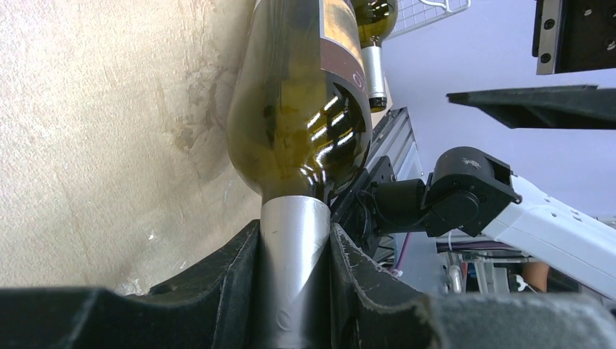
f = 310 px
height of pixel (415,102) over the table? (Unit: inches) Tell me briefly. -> Its height is 0.9 inches.
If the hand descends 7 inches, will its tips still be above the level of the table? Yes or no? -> No.
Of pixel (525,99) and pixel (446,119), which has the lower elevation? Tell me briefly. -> It's pixel (446,119).
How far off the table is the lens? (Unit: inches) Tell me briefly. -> It's 6.3 inches up.
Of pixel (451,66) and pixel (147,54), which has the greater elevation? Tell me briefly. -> Pixel (451,66) is higher.
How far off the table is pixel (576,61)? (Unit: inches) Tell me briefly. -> It's 8.0 inches up.
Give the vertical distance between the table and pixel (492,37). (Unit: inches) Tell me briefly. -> Its height is 6.5 inches.
